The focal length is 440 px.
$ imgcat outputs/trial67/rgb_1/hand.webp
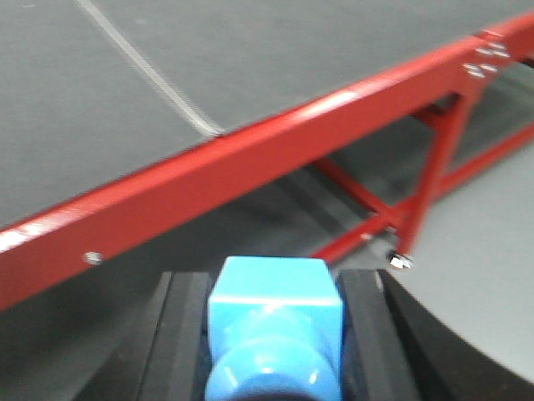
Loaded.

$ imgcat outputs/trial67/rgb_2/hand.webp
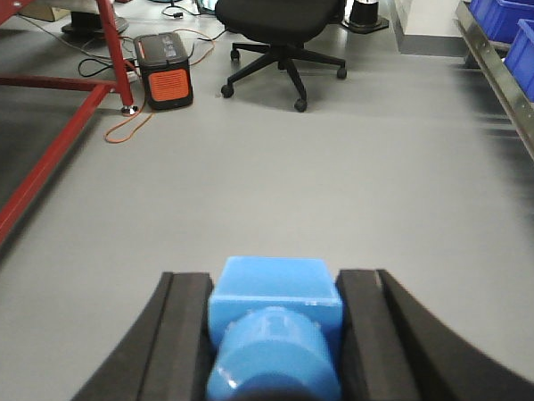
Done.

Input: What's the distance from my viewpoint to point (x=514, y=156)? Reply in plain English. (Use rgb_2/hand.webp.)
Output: Approximately 186 cm.
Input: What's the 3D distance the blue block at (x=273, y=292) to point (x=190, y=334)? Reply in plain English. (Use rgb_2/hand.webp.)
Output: Roughly 2 cm in a straight line.
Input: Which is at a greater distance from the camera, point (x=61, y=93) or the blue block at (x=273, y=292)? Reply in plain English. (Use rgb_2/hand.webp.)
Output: It would be point (x=61, y=93).
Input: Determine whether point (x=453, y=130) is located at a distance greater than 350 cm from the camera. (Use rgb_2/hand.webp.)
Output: no
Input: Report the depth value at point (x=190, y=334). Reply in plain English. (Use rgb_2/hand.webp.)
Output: Depth: 10 cm.
